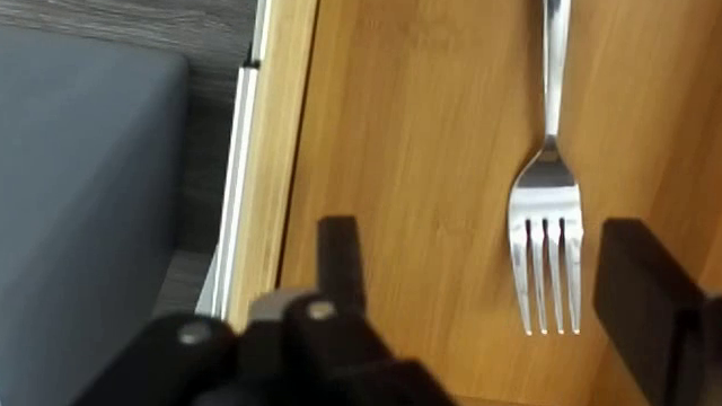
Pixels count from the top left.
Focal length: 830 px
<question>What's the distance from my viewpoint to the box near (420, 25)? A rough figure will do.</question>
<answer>Roughly 0.29 meters.</answer>
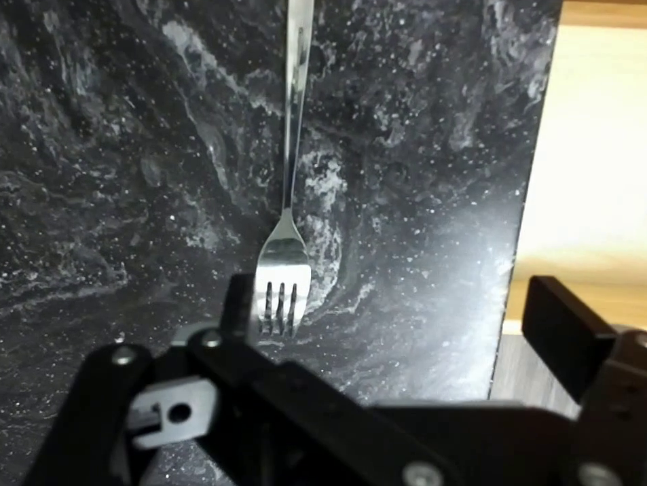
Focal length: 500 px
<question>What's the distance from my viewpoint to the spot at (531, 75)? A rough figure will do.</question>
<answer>Roughly 0.24 meters.</answer>
